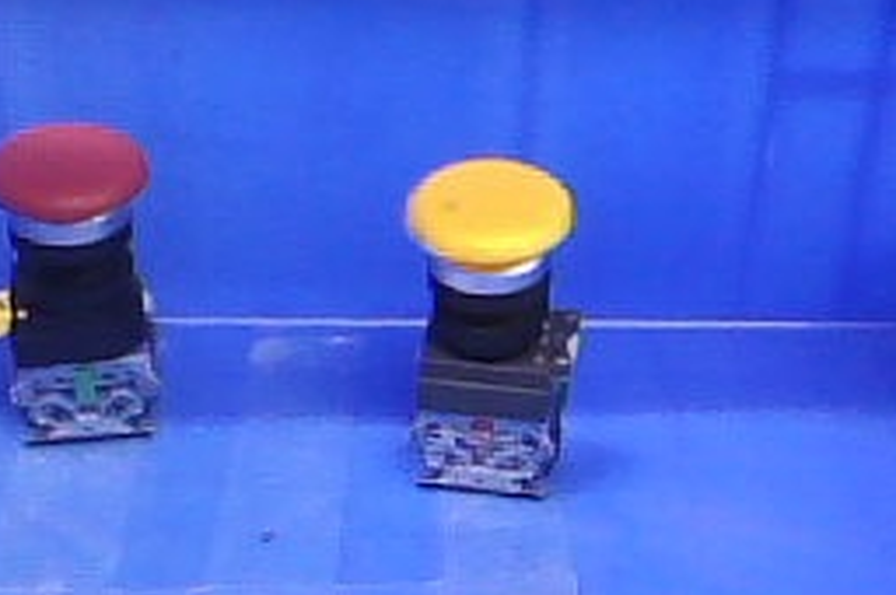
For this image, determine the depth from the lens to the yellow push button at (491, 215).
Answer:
Close to 0.390m.
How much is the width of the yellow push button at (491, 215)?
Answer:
Approximately 0.037m.
